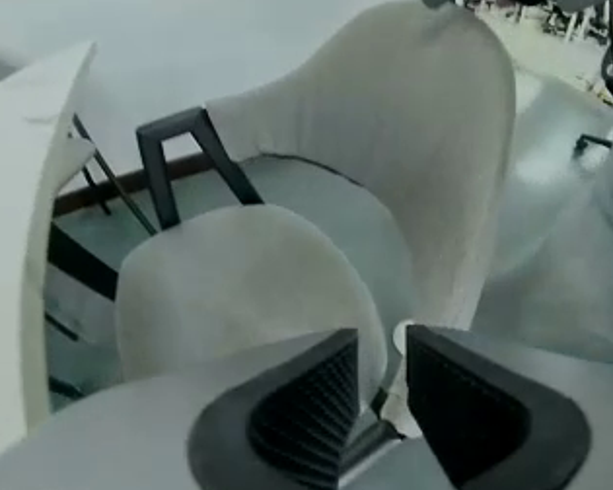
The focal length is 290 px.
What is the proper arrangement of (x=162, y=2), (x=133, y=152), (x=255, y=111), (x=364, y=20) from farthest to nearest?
1. (x=133, y=152)
2. (x=162, y=2)
3. (x=255, y=111)
4. (x=364, y=20)

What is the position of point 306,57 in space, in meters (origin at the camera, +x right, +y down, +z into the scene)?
(-0.029, -0.757, 1.044)

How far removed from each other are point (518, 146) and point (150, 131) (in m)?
1.62

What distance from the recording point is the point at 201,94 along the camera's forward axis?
1043 millimetres

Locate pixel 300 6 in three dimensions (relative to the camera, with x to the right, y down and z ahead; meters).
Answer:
(-0.064, -0.875, 0.876)

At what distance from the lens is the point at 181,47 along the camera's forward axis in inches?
34.83

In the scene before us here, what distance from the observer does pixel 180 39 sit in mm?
860

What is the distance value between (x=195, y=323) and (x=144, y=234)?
2.852 ft

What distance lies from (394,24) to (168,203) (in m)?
0.42

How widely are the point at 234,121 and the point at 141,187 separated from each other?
1056 millimetres

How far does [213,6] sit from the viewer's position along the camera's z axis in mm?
803

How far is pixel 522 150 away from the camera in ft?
3.96

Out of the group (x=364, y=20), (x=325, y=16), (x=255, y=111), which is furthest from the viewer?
(x=325, y=16)

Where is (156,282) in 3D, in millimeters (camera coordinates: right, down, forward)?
(-219, 60, 432)

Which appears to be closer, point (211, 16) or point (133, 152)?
point (211, 16)

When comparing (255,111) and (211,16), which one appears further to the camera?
(211,16)

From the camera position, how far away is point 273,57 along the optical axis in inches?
39.65

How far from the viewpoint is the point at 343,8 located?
91.4 centimetres

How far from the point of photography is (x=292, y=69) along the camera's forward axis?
1.07 m

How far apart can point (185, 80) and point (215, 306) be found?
95.5cm

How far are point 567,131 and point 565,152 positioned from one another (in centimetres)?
29.7

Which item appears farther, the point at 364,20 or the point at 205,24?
the point at 205,24

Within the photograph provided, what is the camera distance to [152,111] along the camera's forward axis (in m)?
1.03
